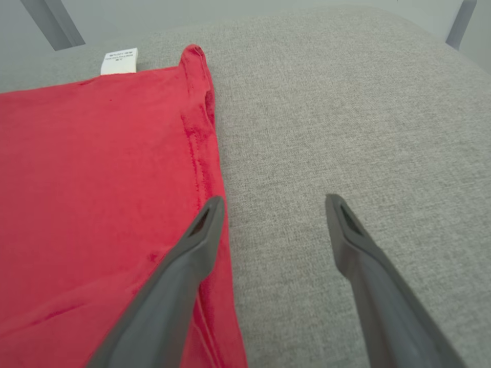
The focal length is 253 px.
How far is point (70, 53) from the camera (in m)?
0.26
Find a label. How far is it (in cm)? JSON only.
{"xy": [120, 61], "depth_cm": 20.0}
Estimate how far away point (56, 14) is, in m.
0.49
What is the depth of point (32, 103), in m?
0.18
